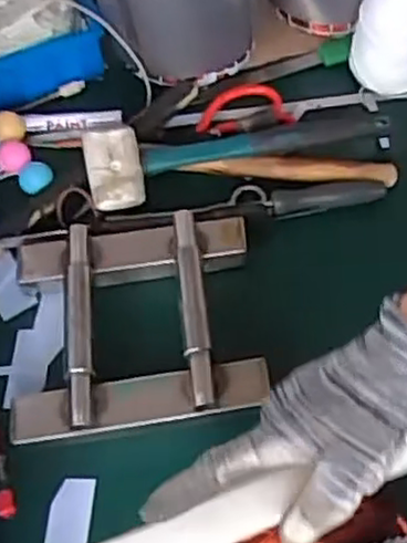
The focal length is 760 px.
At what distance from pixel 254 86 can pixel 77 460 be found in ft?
1.307

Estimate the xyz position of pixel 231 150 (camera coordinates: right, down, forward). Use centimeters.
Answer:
(2.7, -10.9, 69.4)

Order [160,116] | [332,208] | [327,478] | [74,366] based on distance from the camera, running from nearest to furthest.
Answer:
[327,478] < [74,366] < [332,208] < [160,116]

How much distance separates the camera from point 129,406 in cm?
58.4

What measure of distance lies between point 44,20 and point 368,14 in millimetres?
296

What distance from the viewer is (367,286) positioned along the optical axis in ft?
2.242

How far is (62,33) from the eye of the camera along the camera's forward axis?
2.483ft

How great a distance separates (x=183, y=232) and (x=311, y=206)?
0.393 ft

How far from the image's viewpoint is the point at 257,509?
1.298 ft

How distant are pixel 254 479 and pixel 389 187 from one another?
0.372 meters

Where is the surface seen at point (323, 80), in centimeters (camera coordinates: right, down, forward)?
(12.3, -19.5, 77.1)

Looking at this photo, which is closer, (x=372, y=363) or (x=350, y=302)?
(x=372, y=363)

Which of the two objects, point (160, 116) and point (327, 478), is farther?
point (160, 116)

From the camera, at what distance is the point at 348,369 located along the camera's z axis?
1.265 ft

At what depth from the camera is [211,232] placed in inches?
26.06

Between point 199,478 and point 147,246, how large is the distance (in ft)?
0.983

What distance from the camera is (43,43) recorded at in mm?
738

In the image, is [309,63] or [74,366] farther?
[309,63]

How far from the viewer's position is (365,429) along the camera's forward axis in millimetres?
368

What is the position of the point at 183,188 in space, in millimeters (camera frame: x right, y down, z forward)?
(-17, -75, 696)

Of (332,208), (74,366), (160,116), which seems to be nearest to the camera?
(74,366)

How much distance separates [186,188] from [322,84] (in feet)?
0.634

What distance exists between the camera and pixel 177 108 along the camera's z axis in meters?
0.750
